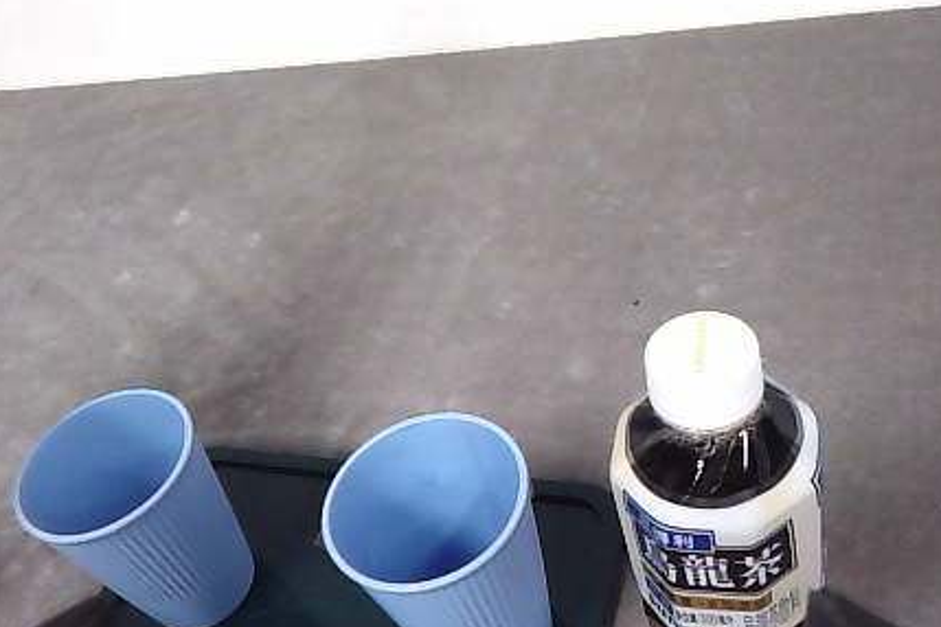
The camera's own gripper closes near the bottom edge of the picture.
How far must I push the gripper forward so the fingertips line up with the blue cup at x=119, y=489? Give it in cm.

32.2 cm

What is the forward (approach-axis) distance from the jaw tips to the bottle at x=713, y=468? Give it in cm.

14.1 cm

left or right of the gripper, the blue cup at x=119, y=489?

Left

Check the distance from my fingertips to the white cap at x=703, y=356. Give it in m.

0.158 m

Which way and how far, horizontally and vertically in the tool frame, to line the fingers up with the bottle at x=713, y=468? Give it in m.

Right: 0.069 m, then down: 0.047 m

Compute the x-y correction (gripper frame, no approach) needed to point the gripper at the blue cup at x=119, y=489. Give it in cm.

Left: 16.4 cm, then down: 14.7 cm

